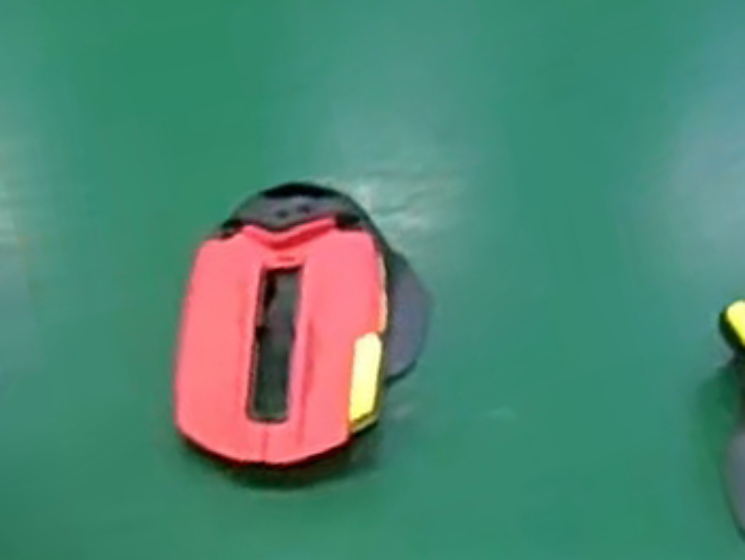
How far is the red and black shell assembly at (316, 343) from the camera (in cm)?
52.6
